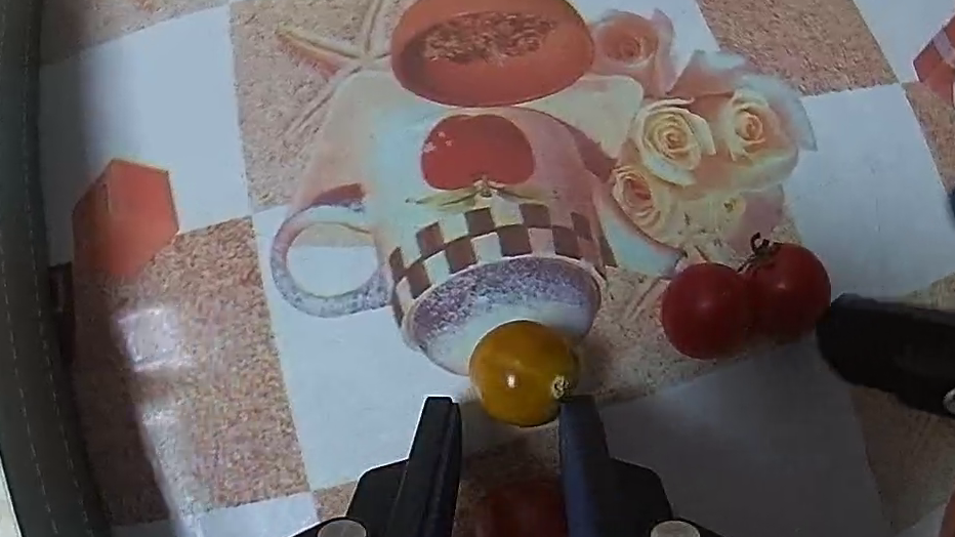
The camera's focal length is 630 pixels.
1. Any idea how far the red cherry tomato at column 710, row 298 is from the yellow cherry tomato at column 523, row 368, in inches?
1.7 in
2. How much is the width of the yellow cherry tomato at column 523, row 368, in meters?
Somewhere near 0.020 m.
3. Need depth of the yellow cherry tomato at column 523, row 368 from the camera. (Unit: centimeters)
Somewhere near 12.1 cm.
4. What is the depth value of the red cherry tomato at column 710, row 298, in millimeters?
The red cherry tomato at column 710, row 298 sits about 129 mm away.
